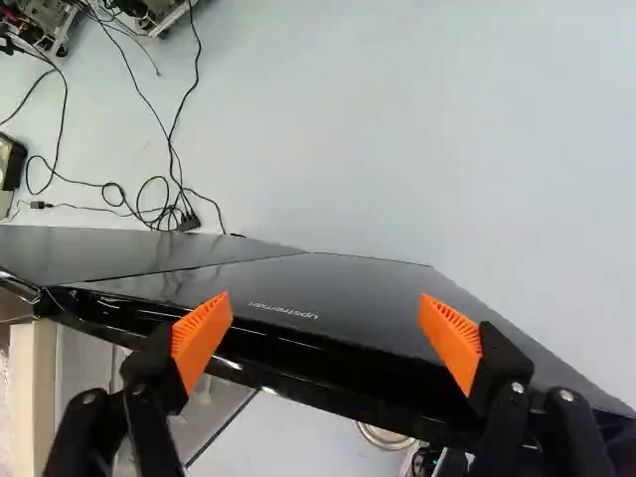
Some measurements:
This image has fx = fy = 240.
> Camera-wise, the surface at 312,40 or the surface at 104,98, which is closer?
The surface at 312,40.
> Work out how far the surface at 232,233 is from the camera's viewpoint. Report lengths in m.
Approx. 1.130 metres.
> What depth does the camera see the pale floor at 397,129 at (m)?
Approx. 0.891 metres.
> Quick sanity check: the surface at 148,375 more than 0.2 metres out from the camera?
Nope.
